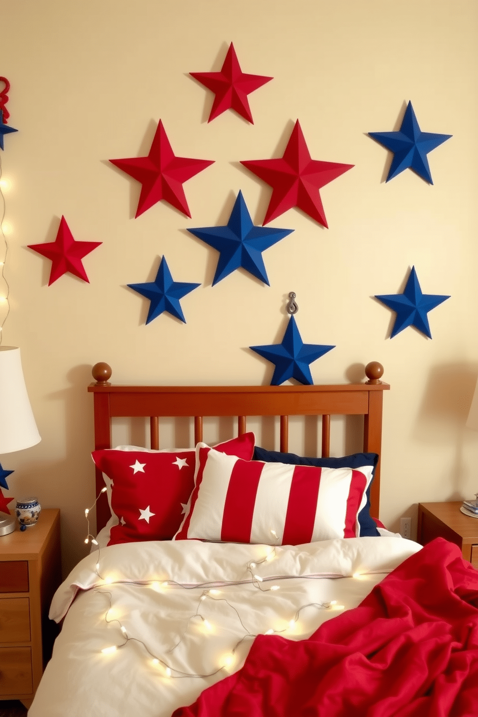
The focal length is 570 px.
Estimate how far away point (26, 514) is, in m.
2.020
